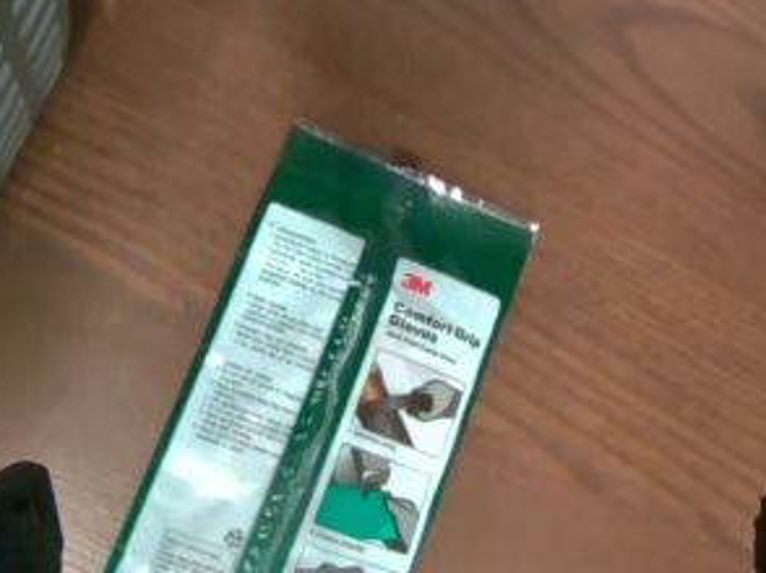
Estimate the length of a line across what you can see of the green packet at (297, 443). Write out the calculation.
Real span ≈ 13.5 cm
Edges: (180, 397), (439, 500)
Apparent span = √((439 - 180)² + (500 - 397)²) = 279 px
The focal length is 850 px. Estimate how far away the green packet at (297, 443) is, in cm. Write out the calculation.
Distance from the camera = focal length × real span / apparent span = 850 × 13.5 / 279 = 41.1 cm
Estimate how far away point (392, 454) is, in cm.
41.0
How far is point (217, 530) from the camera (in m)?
0.387
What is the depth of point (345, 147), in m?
0.440
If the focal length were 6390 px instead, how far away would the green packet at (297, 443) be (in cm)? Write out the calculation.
Distance from the camera = focal length × real span / apparent span = 6390 × 13.5 / 279 = 309.2 cm
